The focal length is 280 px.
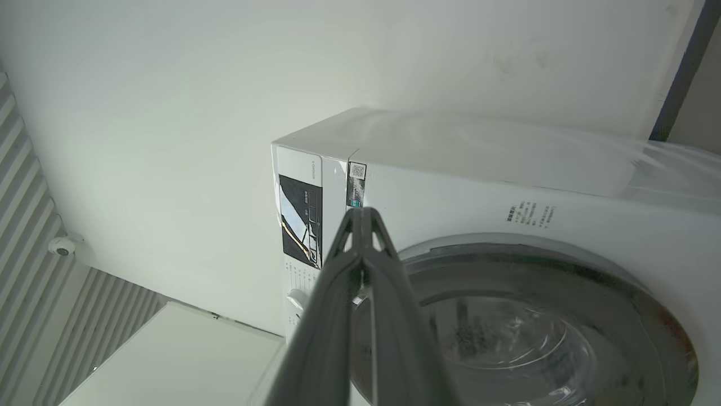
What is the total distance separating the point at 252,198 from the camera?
1243mm

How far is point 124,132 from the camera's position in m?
1.30

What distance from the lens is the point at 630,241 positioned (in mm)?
307

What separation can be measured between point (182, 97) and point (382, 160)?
1132 mm

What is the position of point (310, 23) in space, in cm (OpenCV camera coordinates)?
(-15.2, -57.1, 88.8)

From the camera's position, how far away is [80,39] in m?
1.16

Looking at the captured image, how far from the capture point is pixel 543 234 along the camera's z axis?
0.33m

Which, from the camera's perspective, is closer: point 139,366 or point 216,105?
point 216,105

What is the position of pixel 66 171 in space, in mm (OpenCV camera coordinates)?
(-1679, -174, 1542)

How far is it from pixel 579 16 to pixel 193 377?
2.00 m

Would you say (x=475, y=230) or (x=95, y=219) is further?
(x=95, y=219)

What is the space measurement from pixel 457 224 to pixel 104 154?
1.79m

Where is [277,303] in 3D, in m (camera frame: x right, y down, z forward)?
(-0.420, 0.539, 1.472)

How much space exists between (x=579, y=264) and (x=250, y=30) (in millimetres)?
1112

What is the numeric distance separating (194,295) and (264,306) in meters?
0.50

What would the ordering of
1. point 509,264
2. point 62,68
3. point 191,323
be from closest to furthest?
point 509,264 → point 62,68 → point 191,323

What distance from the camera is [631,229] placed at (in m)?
0.30

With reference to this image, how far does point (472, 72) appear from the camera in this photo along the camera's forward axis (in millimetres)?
795

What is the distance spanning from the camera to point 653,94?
68.7cm

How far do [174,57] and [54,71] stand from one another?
77.8cm

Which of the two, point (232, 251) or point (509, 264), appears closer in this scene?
point (509, 264)

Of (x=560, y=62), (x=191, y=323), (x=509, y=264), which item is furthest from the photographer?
(x=191, y=323)

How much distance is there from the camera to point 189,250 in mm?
1509
